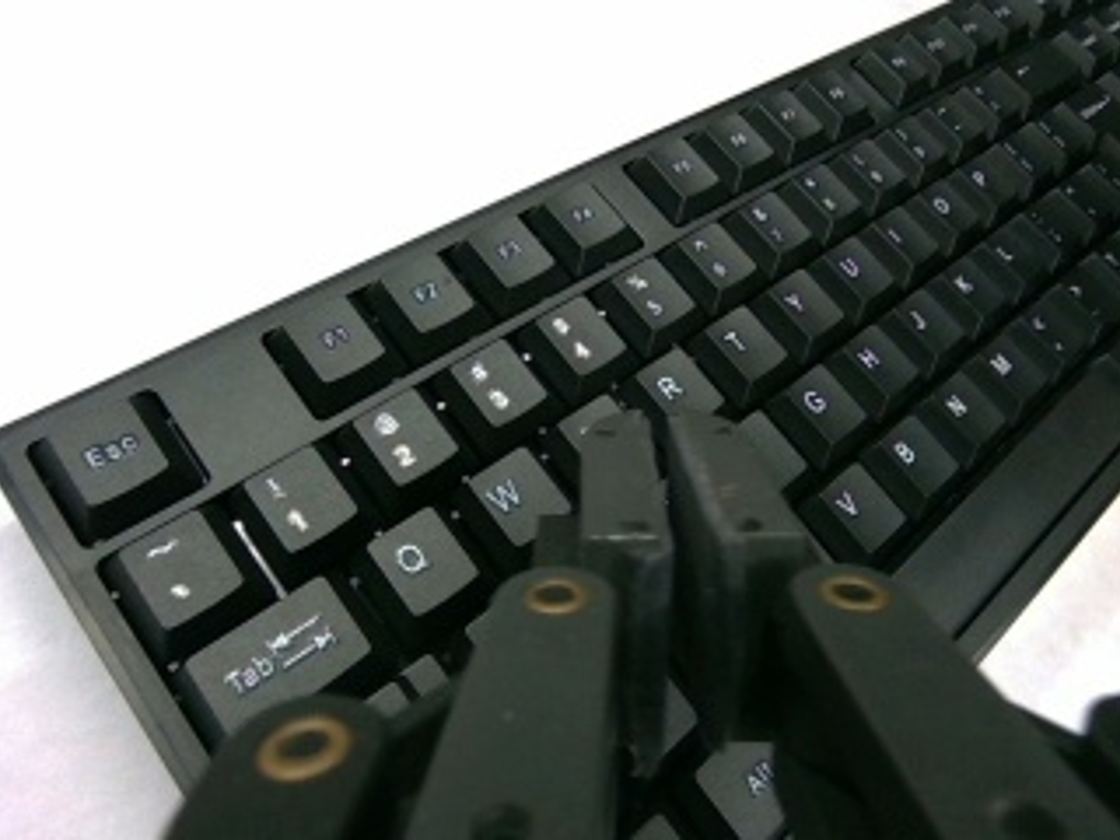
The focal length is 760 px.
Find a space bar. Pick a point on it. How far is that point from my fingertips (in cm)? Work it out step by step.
Where the fingertips would meet: pixel (659, 470), depth ~ 11.4 cm
Space bar: pixel (964, 561), depth ~ 14.5 cm
Ahead = object depth - fingertip depth = 14.5 - 11.4 = 3.1 cm
Right of the fingertips ~ 6.1 cm
Down from the fingertips ~ 2.0 cm
Distance = sqrt(ahead**2 + right**2 + down**2) = sqrt(3.1**2 + 6.1**2 + 2.0**2) = 7.1 cm
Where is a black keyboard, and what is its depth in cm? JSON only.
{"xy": [936, 260], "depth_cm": 17.9}
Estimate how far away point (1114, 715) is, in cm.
5.7
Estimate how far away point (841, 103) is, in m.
0.192
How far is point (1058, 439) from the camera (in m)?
0.163
